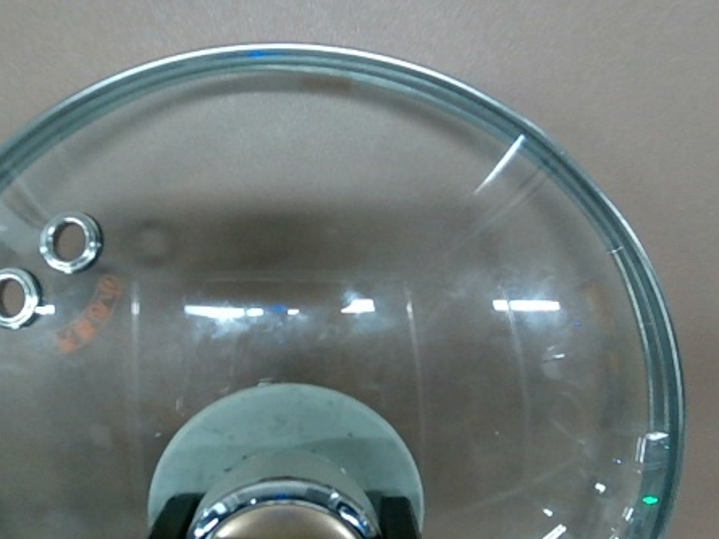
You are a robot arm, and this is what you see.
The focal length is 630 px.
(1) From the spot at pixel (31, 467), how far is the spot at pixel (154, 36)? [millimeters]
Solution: about 155 millimeters
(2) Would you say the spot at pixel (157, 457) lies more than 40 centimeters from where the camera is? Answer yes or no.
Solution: no
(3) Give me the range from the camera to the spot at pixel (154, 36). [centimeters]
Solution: about 19.0 centimeters
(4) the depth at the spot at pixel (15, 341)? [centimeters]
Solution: about 20.8 centimeters
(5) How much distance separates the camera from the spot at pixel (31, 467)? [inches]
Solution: about 8.5 inches
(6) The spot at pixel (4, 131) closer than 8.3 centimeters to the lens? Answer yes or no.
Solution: no
